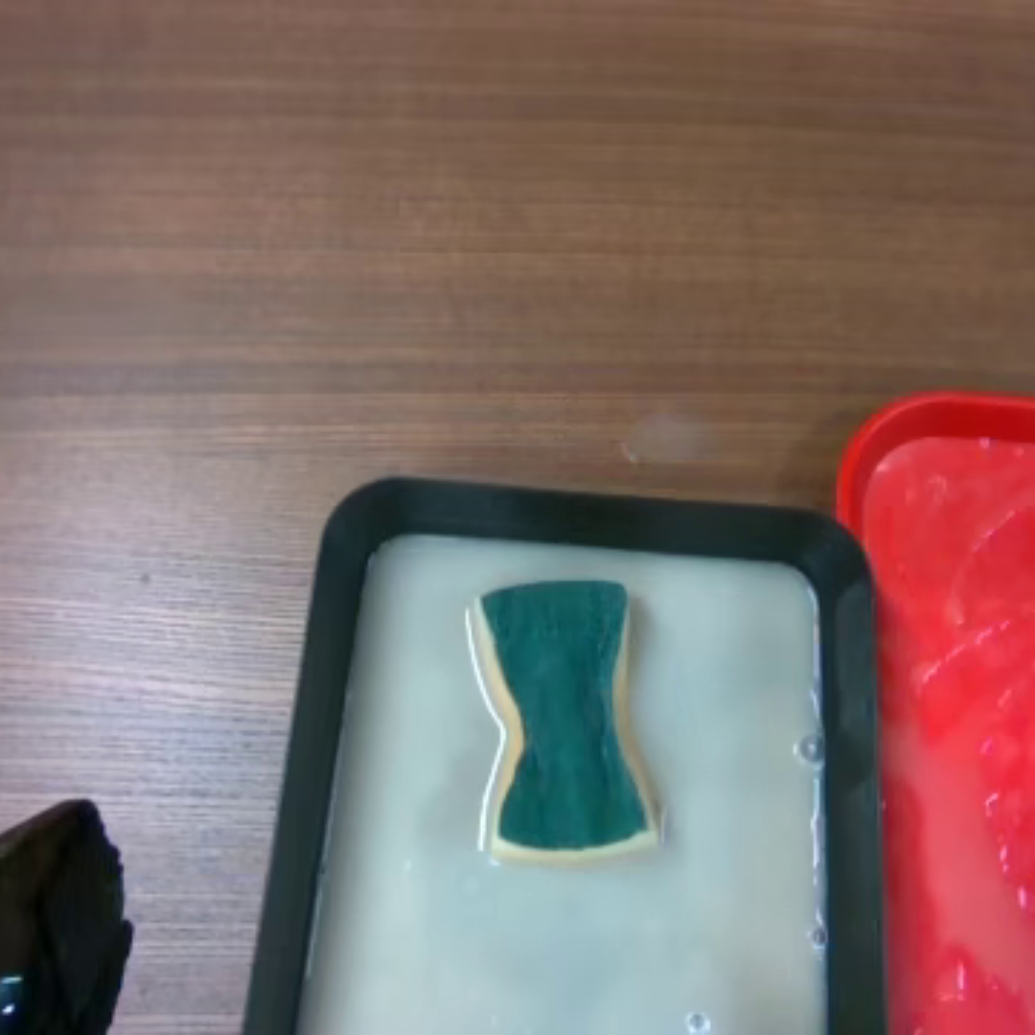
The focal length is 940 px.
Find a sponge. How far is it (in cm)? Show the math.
Location: (567, 815)
Opposite edges: (553, 581), (572, 859)
Size in pixels = √((572 − 553)² + (859 − 581)²) = 279 px
Physical size ≈ 9.0 cm
Depth = focal length × physical size ÷ size in pixels = 940 × 9.0 ÷ 279 = 30.3 cm
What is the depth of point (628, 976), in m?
0.306
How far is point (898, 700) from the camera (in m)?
0.340
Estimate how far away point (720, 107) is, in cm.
43.6
